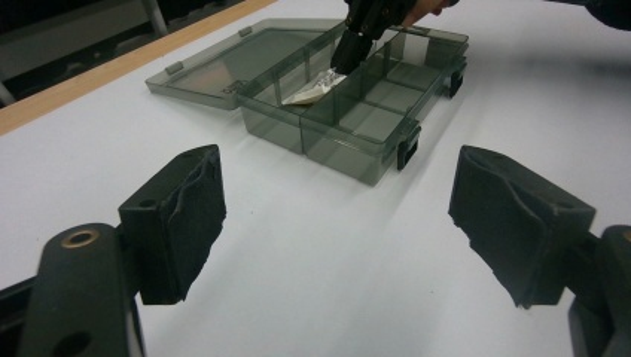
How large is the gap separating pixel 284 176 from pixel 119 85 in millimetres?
245

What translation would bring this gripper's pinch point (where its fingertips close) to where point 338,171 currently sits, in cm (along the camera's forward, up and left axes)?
(14.1, 0.1, -1.3)

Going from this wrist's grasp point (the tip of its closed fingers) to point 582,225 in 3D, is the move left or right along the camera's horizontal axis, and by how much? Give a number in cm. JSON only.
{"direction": "right", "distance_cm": 5.3}

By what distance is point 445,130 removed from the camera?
0.919 ft

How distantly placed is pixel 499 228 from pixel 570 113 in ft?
0.939

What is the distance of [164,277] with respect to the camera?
7.4cm

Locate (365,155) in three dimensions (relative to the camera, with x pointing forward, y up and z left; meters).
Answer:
(0.222, 0.016, -0.034)

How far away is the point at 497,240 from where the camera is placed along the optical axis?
0.085m

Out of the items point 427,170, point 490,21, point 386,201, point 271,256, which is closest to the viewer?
point 271,256

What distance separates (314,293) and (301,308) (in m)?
0.011

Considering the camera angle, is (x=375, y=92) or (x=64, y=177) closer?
(x=64, y=177)

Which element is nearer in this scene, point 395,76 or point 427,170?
point 427,170

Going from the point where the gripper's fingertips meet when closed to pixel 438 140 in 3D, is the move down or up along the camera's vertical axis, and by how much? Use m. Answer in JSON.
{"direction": "up", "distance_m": 0.027}

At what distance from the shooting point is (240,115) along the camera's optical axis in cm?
30.8

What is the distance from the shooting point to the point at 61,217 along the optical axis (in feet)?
0.741

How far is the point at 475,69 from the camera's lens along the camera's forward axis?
0.355 metres

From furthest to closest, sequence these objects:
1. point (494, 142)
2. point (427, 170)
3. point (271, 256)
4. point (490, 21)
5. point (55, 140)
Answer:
point (490, 21) > point (55, 140) > point (494, 142) > point (427, 170) > point (271, 256)

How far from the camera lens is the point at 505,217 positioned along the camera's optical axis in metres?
0.081

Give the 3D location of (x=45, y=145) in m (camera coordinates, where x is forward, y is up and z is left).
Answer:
(0.285, 0.030, 0.241)

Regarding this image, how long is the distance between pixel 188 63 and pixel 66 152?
0.540ft

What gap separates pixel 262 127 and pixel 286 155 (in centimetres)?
3.1

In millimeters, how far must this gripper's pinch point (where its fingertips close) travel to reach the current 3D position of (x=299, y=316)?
102

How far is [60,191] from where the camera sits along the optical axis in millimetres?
245

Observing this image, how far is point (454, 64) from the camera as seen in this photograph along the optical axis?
292mm

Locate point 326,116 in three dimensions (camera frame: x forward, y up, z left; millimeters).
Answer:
(269, 52, -9)

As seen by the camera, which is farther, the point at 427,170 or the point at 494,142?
the point at 494,142

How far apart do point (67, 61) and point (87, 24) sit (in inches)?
7.84
